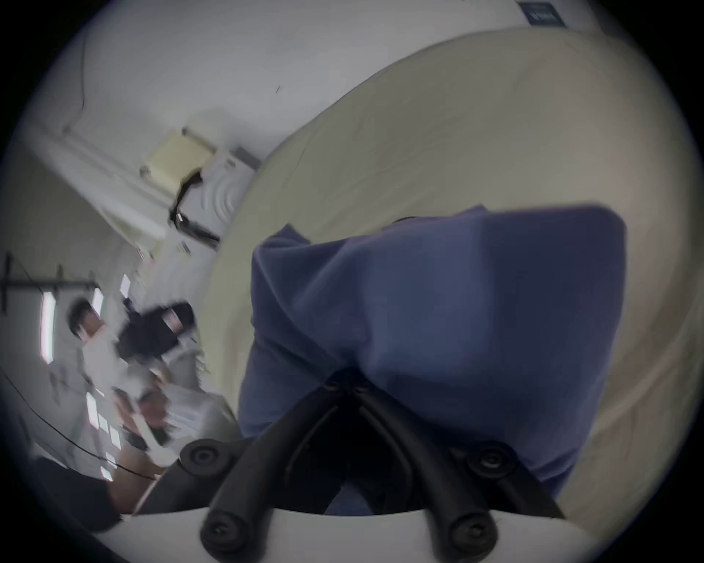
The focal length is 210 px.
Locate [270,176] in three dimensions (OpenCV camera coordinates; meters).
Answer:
(-0.241, -0.312, 0.535)

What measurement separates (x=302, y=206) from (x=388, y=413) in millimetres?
262

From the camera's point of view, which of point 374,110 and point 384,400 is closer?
point 384,400

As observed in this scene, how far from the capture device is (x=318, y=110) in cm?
87.0

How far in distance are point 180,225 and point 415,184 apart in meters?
1.37

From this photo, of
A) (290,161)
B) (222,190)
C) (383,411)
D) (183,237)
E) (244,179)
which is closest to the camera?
(383,411)

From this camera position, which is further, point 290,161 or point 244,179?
point 244,179

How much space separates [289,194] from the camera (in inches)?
12.86

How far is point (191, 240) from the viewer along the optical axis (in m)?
0.99

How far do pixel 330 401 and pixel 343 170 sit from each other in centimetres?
23.9

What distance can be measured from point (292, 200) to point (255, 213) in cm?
21.0

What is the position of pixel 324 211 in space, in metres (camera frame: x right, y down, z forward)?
(-0.030, -0.077, 0.218)

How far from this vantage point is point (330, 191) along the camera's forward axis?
227 mm

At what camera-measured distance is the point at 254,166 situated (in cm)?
139.4

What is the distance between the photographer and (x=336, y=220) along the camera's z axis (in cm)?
19.7

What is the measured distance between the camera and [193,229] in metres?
1.01

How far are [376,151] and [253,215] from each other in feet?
1.24

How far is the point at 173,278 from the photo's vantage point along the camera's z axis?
917 millimetres

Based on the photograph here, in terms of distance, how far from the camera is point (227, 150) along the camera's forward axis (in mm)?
1102

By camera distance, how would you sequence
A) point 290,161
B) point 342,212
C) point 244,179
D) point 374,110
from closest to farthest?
point 342,212
point 374,110
point 290,161
point 244,179

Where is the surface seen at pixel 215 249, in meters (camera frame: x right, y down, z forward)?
(-0.862, -0.207, 1.120)

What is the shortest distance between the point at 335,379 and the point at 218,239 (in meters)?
1.38

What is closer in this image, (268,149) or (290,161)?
(290,161)
